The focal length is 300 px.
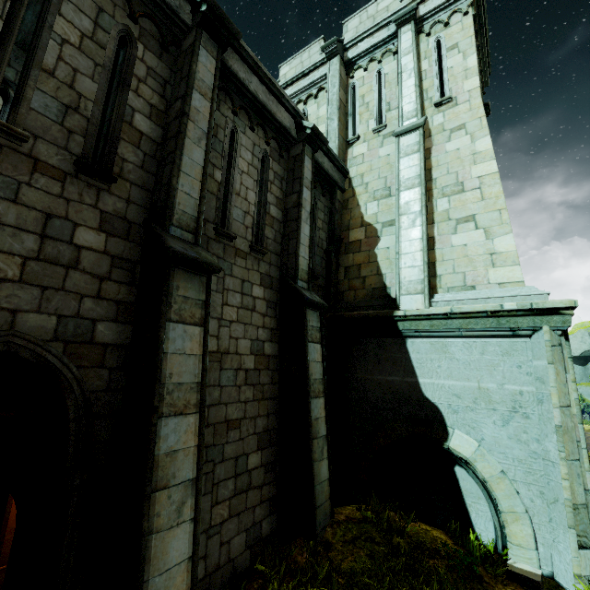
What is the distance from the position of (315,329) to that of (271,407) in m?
1.90

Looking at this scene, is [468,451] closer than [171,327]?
No

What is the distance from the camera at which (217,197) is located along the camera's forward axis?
573 centimetres

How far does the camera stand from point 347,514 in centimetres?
618

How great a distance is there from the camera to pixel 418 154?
8266mm

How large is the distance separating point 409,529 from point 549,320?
481cm

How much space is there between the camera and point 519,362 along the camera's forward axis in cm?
602

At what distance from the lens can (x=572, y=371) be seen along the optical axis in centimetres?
560

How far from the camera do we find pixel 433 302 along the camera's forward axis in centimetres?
710

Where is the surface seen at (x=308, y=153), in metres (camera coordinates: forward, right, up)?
(7.81, 0.35, 3.75)

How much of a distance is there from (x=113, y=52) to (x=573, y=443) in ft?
32.8

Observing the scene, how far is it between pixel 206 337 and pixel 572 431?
6671 millimetres

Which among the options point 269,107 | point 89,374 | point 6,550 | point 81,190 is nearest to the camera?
point 89,374

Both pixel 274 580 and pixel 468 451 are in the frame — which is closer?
pixel 274 580

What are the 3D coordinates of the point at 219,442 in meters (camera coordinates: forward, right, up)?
(4.95, -1.26, -2.48)

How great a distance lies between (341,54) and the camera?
36.3 feet

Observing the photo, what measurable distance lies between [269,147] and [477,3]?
27.8 feet

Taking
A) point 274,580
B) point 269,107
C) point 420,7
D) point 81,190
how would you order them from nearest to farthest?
point 81,190
point 274,580
point 269,107
point 420,7

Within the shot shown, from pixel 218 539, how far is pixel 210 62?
26.4 ft

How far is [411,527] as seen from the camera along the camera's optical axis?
551 centimetres

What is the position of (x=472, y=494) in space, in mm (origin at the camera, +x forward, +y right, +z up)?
(6277, 3776, -4247)

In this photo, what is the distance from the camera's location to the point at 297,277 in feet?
22.3

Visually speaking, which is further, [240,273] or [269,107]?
[269,107]
